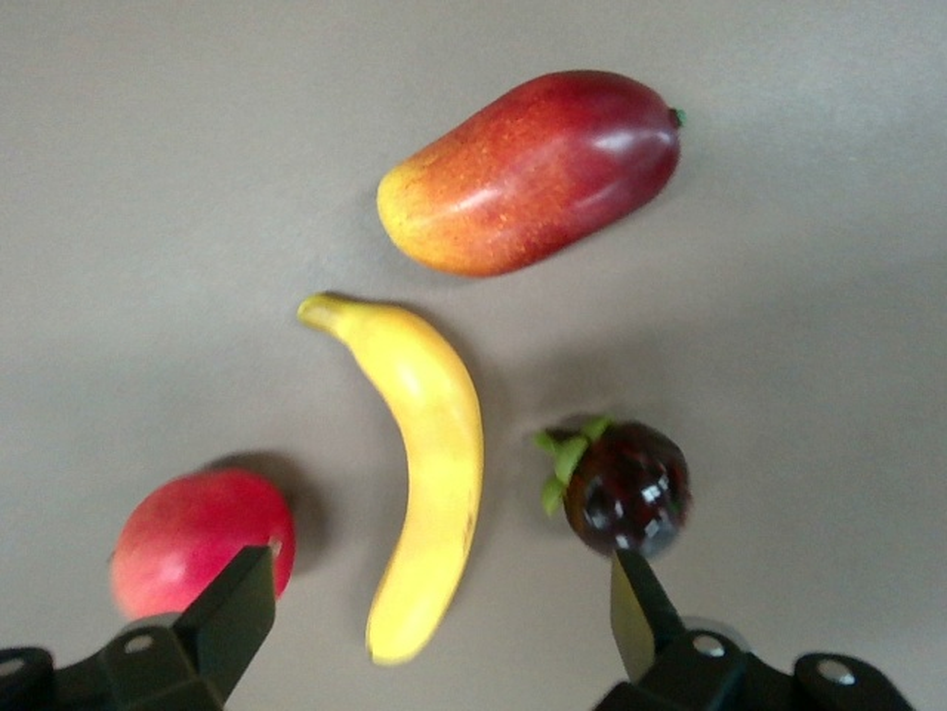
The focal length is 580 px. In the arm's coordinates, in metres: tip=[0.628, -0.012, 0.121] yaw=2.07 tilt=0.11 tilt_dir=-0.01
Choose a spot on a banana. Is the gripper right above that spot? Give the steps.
Banana: pixel (429, 461)
Spot straight below the gripper: (466, 462)
Error right in the image ≈ -0.017 m
Error up in the image ≈ 0.000 m
Image right, in the arm's axes = (cos(yaw), sin(yaw)) = (cos(2.07), sin(2.07)) = (-0.479, 0.878)
Image up, in the arm's axes = (-sin(yaw), cos(yaw)) = (-0.878, -0.479)
Move = error right * image right + error up * image up = -0.017 * (-0.479, 0.878) + 0.000 * (-0.878, -0.479) = (0.008, -0.015) m
Target = tip + move = (0.628, -0.012) + (0.008, -0.015) = (0.636, -0.027) m
Length of the move = sqrt(0.008^2 + (-0.015)^2) = 0.017 m
Lined up (within 0.02 m)? 0.017 < 0.02, so yes
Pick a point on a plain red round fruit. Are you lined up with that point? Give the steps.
Plain red round fruit: pixel (200, 541)
Spot straight below the gripper: (466, 462)
Error right in the image ≈ -0.113 m
Error up in the image ≈ -0.027 m
Image right, in the arm's axes = (cos(yaw), sin(yaw)) = (cos(2.07), sin(2.07)) = (-0.479, 0.878)
Image up, in the arm's axes = (-sin(yaw), cos(yaw)) = (-0.878, -0.479)
Move = error right * image right + error up * image up = -0.113 * (-0.479, 0.878) + (-0.027) * (-0.878, -0.479) = (0.078, -0.086) m
Target = tip + move = (0.628, -0.012) + (0.078, -0.086) = (0.706, -0.098) m
Length of the move = sqrt(0.078^2 + (-0.086)^2) = 0.116 m
Lined up (within 0.02 m)? 0.116 >= 0.02, so no
